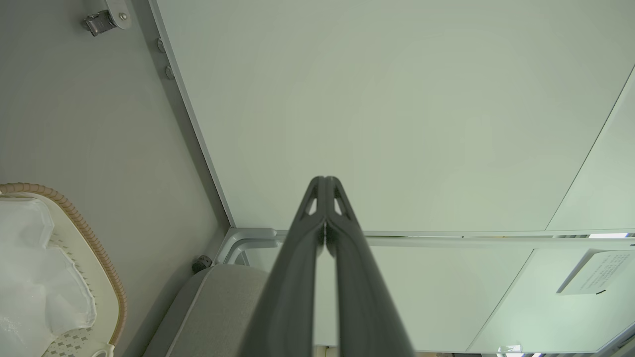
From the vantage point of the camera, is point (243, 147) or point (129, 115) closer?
point (129, 115)

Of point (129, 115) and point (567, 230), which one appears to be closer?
point (129, 115)

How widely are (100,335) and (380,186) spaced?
716mm

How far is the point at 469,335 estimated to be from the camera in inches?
48.26

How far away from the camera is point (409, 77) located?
57.4 cm

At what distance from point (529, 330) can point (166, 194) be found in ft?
5.61

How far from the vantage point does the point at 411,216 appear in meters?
0.84

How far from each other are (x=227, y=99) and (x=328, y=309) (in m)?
1.06

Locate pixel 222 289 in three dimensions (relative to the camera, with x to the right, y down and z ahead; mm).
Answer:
(-256, 322, 643)

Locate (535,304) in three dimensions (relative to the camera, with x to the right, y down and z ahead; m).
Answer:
(0.946, 0.584, 1.004)

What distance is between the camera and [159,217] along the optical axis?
655 mm

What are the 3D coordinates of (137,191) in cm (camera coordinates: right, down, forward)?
(-44.2, 5.2, 58.3)

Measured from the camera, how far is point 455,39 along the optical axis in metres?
0.51

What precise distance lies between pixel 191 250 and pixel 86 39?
2.054 feet

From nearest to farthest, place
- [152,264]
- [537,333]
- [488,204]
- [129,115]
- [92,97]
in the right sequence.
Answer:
[92,97], [129,115], [152,264], [488,204], [537,333]

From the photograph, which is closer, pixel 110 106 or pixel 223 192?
pixel 110 106

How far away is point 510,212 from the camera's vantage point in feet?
2.54

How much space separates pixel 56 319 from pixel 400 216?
857 millimetres

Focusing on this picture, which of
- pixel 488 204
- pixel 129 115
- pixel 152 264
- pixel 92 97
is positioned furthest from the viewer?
pixel 488 204

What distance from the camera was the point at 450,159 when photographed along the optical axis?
685 mm

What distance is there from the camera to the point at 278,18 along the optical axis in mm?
534

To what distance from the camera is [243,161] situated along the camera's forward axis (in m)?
0.76

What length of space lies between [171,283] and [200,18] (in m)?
0.72
